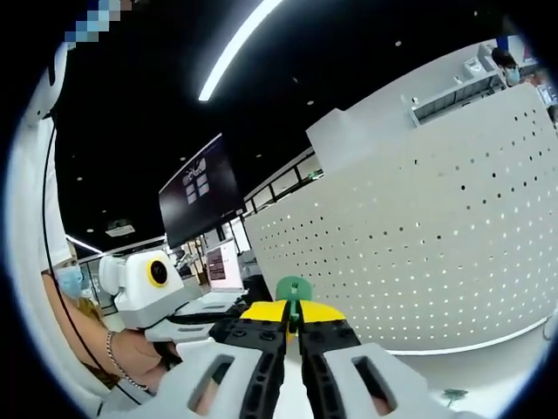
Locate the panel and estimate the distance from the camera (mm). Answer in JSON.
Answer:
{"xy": [418, 236], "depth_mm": 205}

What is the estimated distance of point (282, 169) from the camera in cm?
445.1

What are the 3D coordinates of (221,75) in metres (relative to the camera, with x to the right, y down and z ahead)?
(-0.641, -1.300, 1.274)

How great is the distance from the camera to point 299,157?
3.979 meters

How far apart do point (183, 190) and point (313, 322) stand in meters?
0.900

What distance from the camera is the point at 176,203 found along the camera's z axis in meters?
0.820

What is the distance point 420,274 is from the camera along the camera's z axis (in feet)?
0.680

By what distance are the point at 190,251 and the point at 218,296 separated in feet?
14.624

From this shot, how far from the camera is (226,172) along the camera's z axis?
672mm

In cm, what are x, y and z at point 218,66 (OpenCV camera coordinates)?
(-63.4, -131.5, 115.6)

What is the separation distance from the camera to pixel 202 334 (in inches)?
3.90

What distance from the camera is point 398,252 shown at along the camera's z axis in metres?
0.230

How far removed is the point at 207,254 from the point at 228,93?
208.5 centimetres

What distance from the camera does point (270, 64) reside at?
5.464ft

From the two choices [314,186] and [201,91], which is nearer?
[314,186]

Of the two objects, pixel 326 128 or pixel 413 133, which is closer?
pixel 413 133

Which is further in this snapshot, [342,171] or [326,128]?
[326,128]

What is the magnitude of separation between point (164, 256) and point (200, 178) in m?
0.668
